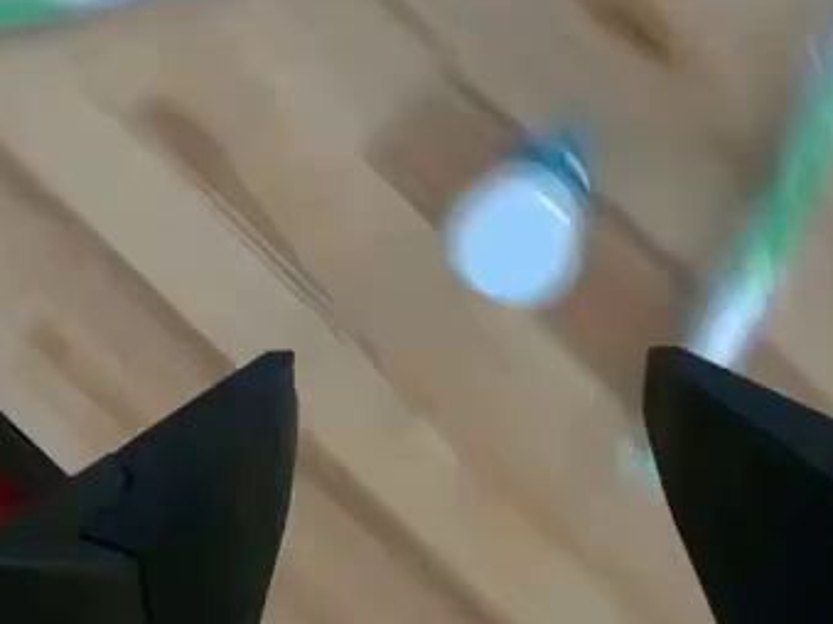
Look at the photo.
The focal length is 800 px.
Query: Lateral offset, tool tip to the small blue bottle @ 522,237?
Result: Right by 0.4 inches
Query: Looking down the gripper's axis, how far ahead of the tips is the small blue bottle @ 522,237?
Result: About 1.5 inches
